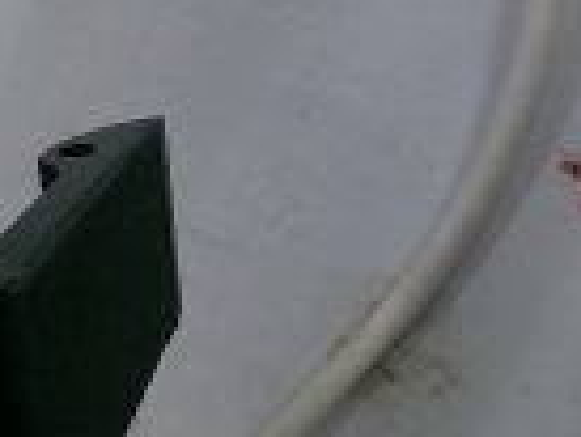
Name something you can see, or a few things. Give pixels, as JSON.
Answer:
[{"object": "cord", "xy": [455, 235]}]

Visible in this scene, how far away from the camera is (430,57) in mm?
180

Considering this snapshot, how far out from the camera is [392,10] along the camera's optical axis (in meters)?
0.180

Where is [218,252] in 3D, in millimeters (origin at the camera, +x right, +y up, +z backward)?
(-14, -7, -196)

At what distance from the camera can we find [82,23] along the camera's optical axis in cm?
19.3

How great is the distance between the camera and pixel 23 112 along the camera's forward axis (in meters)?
0.199

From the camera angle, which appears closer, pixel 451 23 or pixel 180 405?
pixel 451 23

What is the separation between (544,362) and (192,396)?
0.075 m

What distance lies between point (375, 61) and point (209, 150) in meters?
0.039

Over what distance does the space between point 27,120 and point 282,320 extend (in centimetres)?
6.7

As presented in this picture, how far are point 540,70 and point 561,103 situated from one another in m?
0.011

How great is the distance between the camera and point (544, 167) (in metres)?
0.179

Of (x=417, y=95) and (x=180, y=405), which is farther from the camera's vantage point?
(x=180, y=405)

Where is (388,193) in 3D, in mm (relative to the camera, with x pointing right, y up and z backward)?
(20, 5, -187)

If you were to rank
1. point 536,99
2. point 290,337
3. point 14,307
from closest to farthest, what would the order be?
point 14,307
point 536,99
point 290,337

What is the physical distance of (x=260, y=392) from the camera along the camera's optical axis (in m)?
0.199

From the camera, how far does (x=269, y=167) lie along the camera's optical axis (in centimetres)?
19.1

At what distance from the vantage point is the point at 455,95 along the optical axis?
0.592 ft
